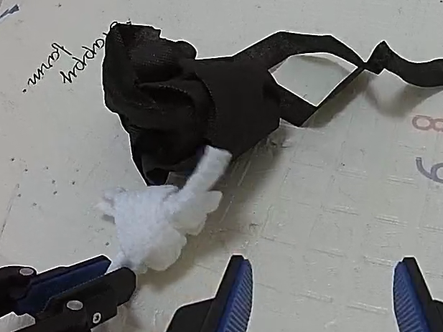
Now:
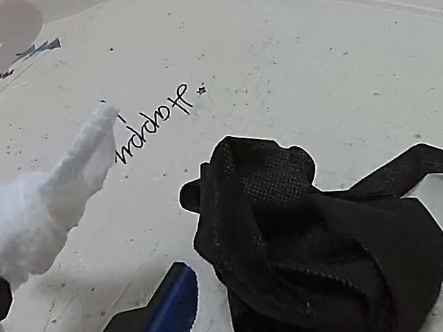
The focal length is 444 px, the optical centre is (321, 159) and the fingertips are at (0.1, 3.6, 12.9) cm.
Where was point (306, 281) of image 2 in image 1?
[158, 95]
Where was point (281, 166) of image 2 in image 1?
[154, 38]
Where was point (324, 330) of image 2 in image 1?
[172, 128]
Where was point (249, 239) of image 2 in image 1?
[130, 82]
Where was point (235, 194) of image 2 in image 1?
[122, 58]
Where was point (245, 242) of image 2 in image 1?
[127, 83]
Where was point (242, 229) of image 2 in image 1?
[125, 77]
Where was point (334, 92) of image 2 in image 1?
[228, 10]
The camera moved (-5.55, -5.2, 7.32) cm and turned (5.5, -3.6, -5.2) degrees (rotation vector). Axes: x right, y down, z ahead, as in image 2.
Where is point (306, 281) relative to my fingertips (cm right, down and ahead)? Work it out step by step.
Match in image 1: (158, 95)
Lens distortion: too large to triangulate
Depth by eye ≈ 12.1 cm
Right of the camera = (x - centre x) × depth / focal length = (306 - 321) × 12.1 / 444 = -0.4 cm
Down from the camera = (y - centre y) × depth / focal length = (281 - 159) × 12.1 / 444 = 3.3 cm
Offset = (right, down, depth) - fingertips = (-0.4, 3.3, 12.1) - (0.1, 3.6, 12.9) = (-0.5, -0.3, -0.8) cm
Between the fingers? yes
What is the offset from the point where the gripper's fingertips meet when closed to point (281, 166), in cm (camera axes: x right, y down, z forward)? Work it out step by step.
Match in image 1: (154, 38)
Lens distortion: too large to triangulate
Depth by eye ≈ 15.1 cm
Right of the camera = (x - centre x) × depth / focal length = (281 - 321) × 15.1 / 444 = -1.4 cm
Down from the camera = (y - centre y) × depth / focal length = (166 - 159) × 15.1 / 444 = 0.2 cm
Offset = (right, down, depth) - fingertips = (-1.4, 0.2, 15.1) - (0.1, 3.6, 12.9) = (-1.5, -3.4, 2.2) cm
Between the fingers? no
